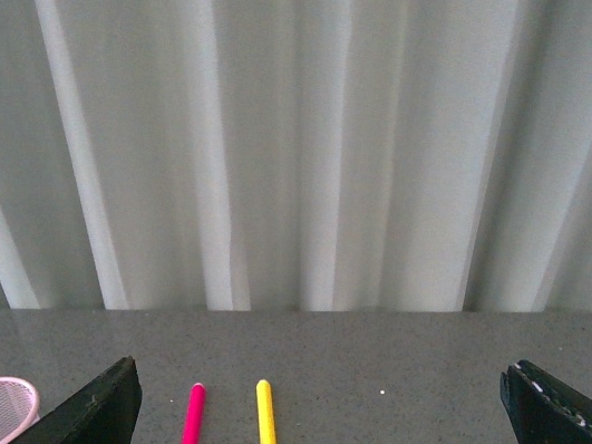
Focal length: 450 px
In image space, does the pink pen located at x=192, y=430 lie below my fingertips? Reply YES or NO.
YES.
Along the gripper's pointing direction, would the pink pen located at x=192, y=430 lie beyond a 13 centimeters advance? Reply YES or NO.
YES
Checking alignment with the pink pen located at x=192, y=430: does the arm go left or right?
That's left.
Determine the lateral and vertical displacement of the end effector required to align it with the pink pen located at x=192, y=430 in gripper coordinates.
It's 9.6 centimeters to the left and 29.5 centimeters down in the gripper's frame.
